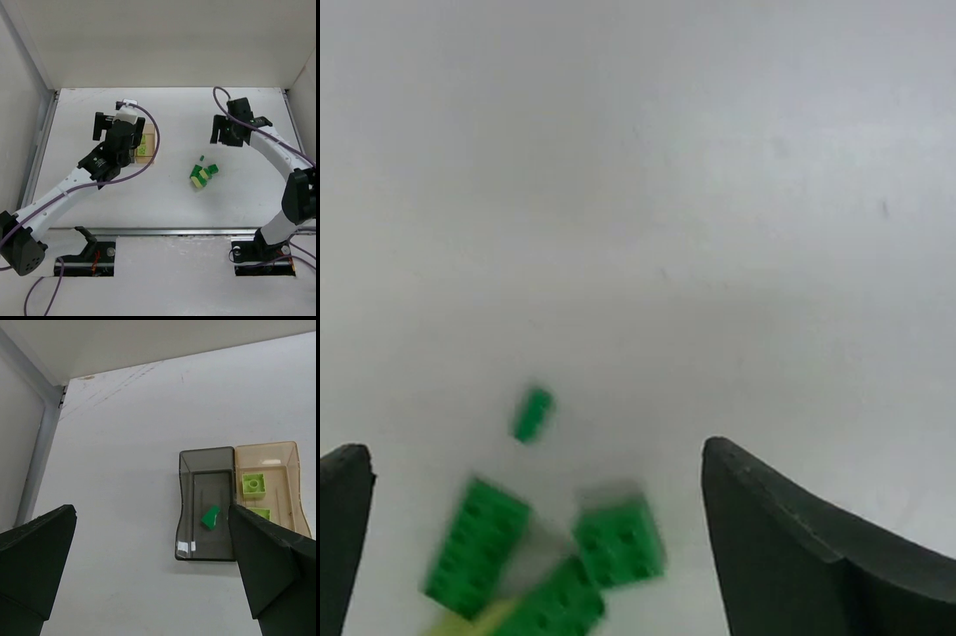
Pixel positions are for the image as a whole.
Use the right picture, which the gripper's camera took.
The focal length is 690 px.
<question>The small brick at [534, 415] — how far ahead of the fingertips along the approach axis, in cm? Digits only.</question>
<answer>9.4</answer>
